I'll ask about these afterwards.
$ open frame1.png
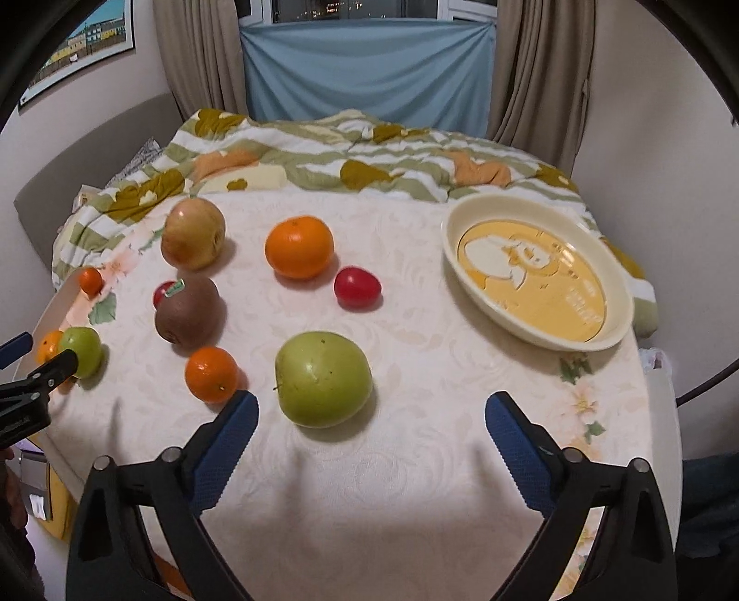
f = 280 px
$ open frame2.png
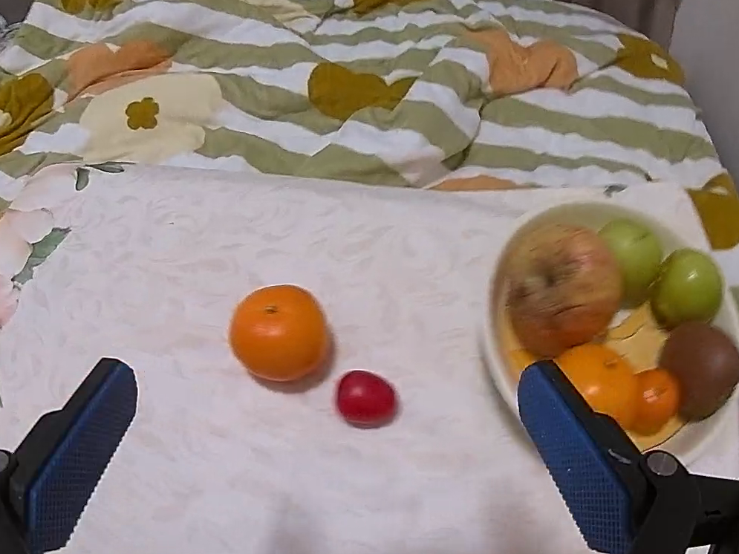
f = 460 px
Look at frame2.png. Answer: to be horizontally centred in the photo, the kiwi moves left.
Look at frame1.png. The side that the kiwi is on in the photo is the left.
